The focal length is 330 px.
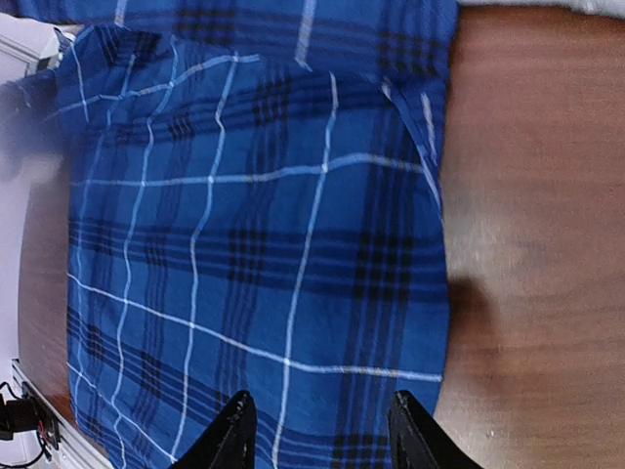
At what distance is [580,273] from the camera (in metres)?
0.15

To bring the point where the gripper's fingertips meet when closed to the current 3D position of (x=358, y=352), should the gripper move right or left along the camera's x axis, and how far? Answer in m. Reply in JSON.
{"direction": "right", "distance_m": 0.022}

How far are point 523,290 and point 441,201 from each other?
7.2cm

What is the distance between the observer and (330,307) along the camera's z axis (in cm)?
19.0

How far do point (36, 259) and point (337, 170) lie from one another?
0.59 meters

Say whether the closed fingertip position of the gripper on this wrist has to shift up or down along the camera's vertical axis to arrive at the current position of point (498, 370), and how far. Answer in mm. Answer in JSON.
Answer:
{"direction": "down", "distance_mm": 24}

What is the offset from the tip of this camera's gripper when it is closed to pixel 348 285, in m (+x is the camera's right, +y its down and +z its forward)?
(0.016, -0.024, 0.097)

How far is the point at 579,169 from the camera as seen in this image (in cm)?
15.3

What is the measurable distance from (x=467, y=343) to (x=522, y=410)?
56 millimetres

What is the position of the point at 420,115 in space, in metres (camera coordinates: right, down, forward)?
(0.065, -0.073, 0.193)

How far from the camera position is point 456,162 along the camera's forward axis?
0.616 feet

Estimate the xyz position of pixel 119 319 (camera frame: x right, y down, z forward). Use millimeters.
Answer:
(-206, 91, 296)

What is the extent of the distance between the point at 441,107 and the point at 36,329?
0.68m

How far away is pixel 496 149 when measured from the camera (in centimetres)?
17.8

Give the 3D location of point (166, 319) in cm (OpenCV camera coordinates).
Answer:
(-13.2, 7.6, 26.4)

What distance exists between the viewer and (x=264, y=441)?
0.623 feet

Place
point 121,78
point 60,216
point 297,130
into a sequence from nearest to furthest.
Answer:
1. point 297,130
2. point 121,78
3. point 60,216

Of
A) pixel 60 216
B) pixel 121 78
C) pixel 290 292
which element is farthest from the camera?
pixel 60 216

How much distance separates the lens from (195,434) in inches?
9.00

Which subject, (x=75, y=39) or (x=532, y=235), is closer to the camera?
(x=532, y=235)

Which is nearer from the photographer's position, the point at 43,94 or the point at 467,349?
the point at 467,349

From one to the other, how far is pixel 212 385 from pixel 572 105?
323mm

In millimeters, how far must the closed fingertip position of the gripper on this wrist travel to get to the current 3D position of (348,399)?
96

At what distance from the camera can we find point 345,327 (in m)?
0.18

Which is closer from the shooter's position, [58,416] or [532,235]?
[532,235]

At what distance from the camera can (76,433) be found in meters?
0.34

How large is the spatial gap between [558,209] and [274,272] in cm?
18.1
